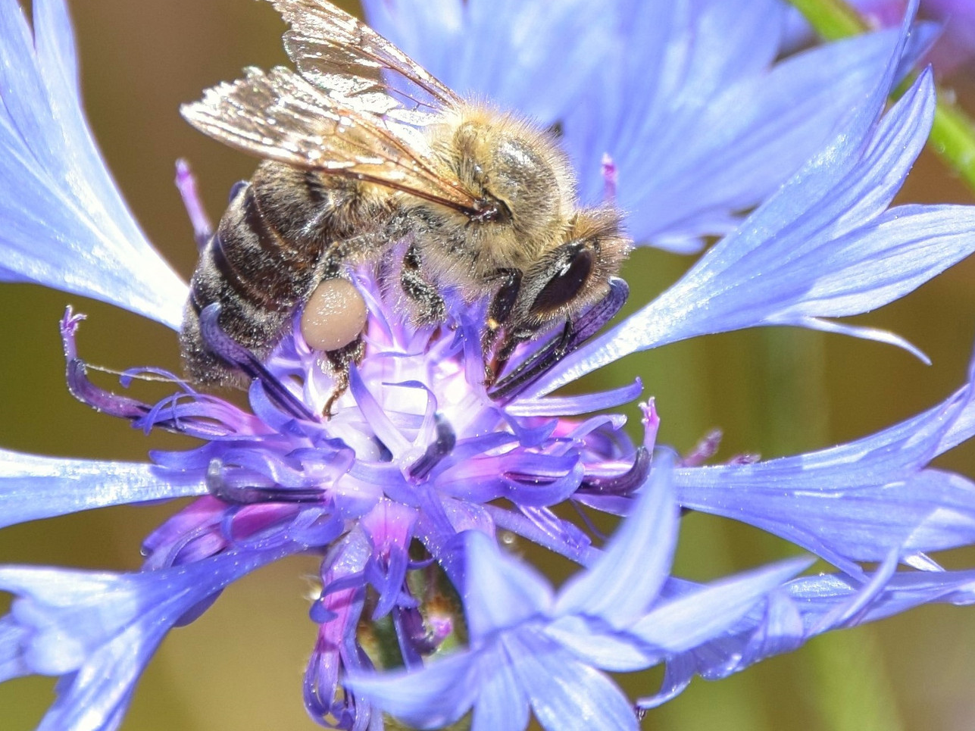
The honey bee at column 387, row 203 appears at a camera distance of 0.07 m.
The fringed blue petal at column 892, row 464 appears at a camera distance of 0.06 m.
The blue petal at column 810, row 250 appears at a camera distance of 0.07 m.
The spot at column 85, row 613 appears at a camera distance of 0.06 m.
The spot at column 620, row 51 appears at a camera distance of 0.08 m.
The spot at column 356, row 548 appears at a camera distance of 0.07 m.
